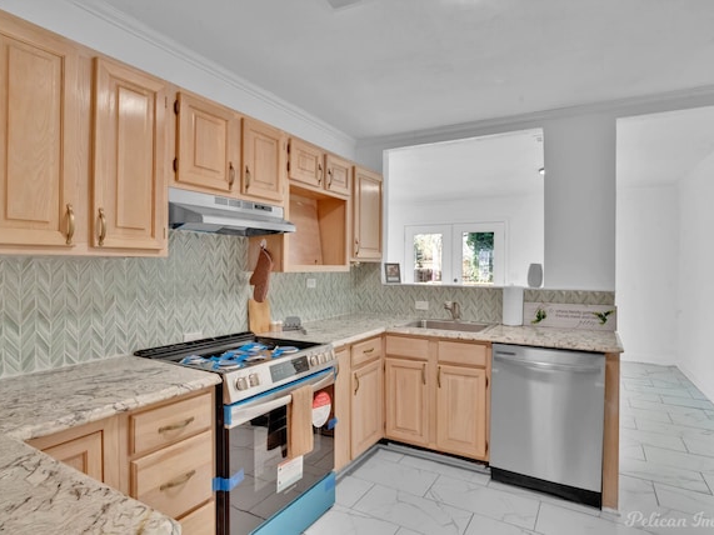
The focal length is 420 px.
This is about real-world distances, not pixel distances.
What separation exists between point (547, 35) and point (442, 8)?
61cm

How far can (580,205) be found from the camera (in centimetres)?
306

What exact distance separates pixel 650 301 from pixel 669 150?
2.42 meters

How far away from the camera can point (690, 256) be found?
4936mm

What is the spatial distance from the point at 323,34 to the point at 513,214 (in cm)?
619

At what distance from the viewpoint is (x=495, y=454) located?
8.79ft

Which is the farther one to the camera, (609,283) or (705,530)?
(609,283)

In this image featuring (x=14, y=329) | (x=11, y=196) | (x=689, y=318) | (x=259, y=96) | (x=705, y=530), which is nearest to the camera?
(x=11, y=196)

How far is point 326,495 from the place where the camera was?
7.71ft

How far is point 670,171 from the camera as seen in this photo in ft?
16.0

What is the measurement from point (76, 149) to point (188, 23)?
94 cm

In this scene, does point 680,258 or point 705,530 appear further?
point 680,258

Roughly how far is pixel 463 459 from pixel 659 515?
1.11 meters

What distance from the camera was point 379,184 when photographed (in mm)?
3680

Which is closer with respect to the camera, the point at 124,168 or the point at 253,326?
the point at 124,168

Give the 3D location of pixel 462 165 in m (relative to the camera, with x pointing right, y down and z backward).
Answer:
(1.36, -1.32, -5.36)

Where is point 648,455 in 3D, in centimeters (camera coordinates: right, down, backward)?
(209, 135, -297)

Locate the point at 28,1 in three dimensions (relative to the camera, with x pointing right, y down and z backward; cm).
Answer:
(-136, -110, -176)

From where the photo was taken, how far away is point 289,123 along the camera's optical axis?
319cm

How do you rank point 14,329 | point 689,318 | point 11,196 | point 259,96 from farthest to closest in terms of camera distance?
point 689,318 → point 259,96 → point 14,329 → point 11,196

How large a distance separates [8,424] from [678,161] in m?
5.75

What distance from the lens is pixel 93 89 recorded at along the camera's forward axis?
164 cm

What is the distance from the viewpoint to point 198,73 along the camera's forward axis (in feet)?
8.10
